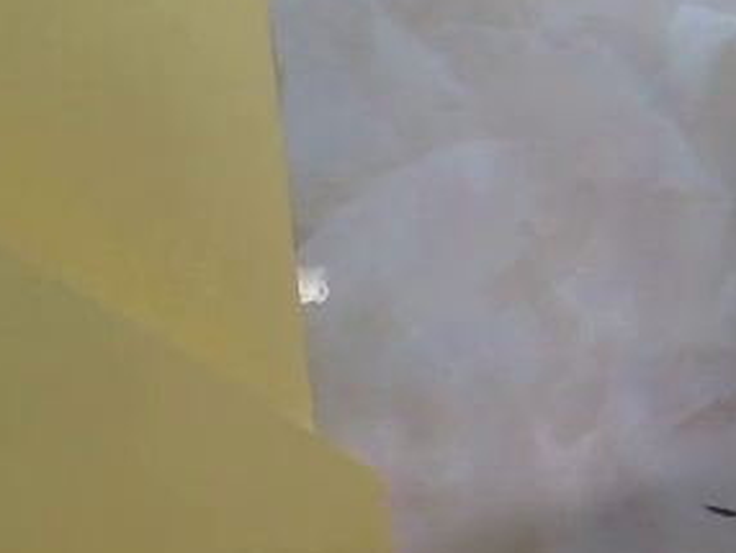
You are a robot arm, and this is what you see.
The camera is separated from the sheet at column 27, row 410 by 8.7 centimetres.
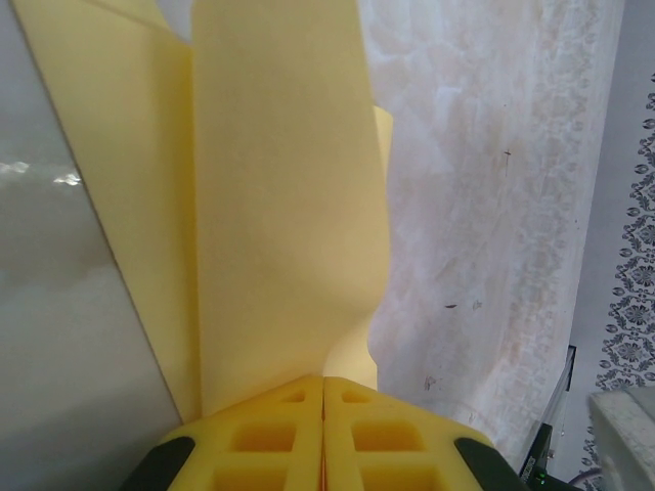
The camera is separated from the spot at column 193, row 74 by 6.0 centimetres.
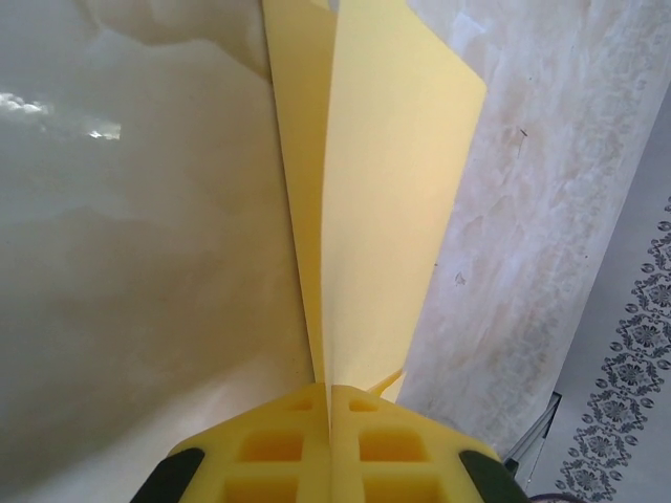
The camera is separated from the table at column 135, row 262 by 7.7 centimetres.
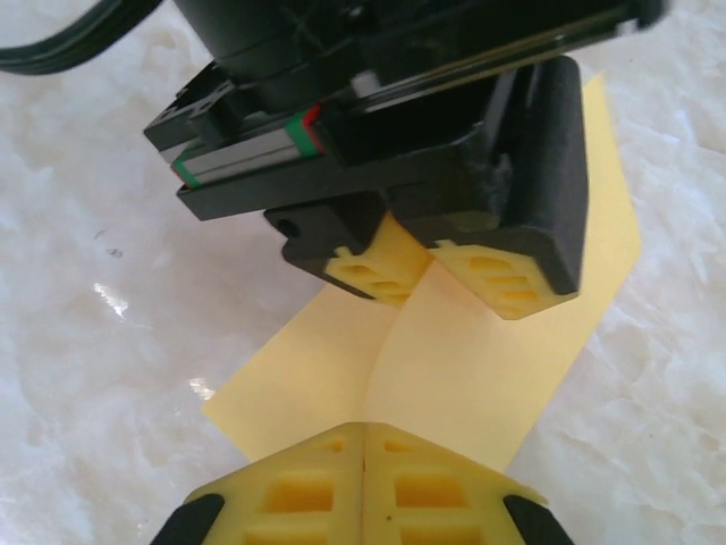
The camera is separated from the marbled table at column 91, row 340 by 15.3 centimetres.
